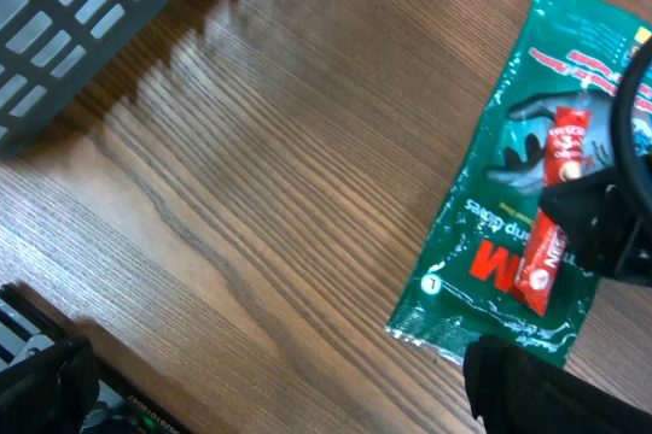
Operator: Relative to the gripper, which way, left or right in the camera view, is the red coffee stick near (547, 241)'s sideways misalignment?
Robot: right
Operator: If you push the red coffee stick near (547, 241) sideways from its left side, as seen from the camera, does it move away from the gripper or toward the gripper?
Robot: away from the gripper
